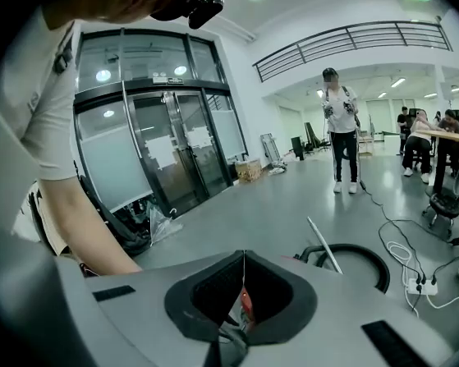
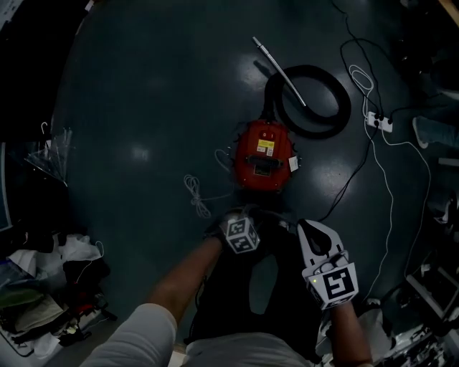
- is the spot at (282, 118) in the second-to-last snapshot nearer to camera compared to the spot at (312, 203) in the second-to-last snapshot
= Nope
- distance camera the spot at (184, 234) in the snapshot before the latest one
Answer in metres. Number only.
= 1.61
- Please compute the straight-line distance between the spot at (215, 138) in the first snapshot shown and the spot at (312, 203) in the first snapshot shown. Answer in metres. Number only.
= 2.42
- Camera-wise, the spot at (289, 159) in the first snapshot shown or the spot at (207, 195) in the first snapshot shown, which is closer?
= spot at (207, 195) in the first snapshot shown
